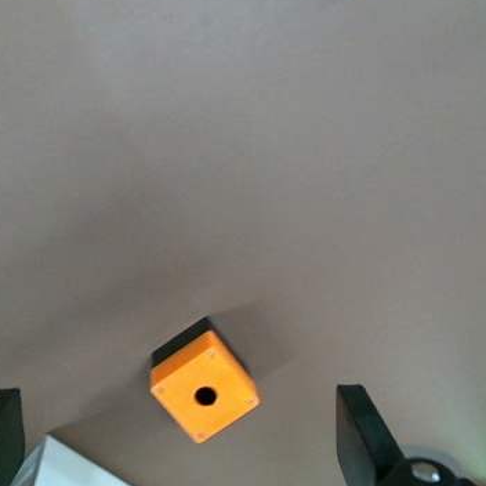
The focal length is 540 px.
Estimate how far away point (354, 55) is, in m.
0.489
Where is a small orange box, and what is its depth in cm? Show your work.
Position in the image: (202, 383)
Edges: (176, 349), (228, 424)
Apparent size = √((228 − 176)² + (424 − 349)²) = 91 px
True size ≈ 8.5 cm
Distance = focal length × true size ÷ apparent size = 540 × 8.5 ÷ 91 = 50.4 cm
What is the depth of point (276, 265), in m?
0.534
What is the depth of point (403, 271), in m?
0.550
